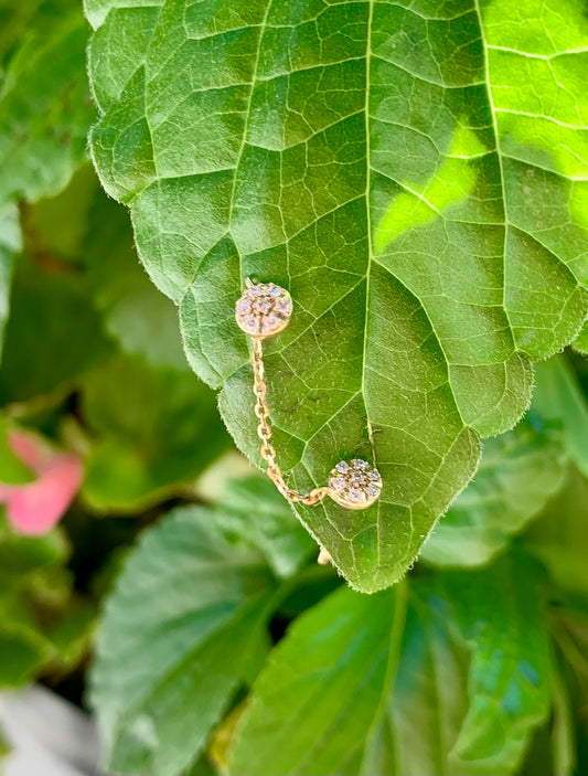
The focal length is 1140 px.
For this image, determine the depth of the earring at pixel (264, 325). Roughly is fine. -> I'd estimate 9 centimeters.
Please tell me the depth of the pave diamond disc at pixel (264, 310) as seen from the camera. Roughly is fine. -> 9 centimeters or so.
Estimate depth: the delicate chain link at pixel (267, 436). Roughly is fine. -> I'd estimate 9 centimeters.
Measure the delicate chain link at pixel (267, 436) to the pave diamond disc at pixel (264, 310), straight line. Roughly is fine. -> The distance is about 1 centimeter.
